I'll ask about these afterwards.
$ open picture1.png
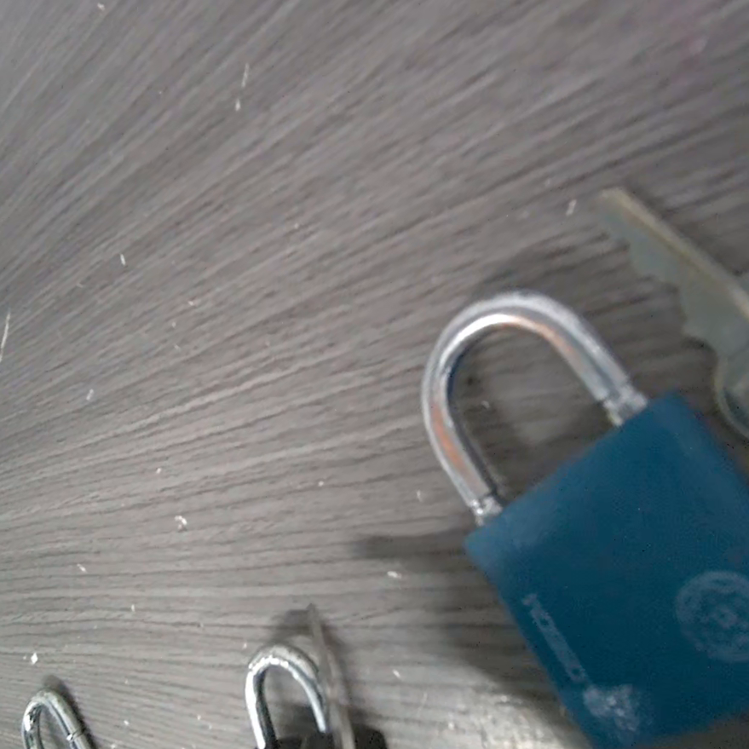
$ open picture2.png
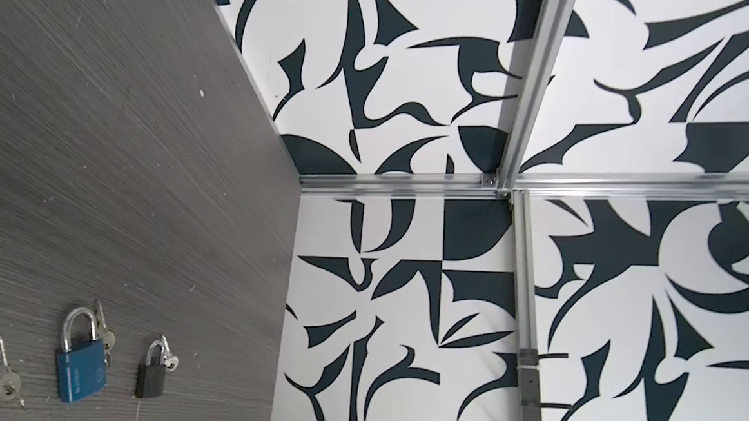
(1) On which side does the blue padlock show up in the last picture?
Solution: Left.
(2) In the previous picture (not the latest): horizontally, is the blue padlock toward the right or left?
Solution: Right.
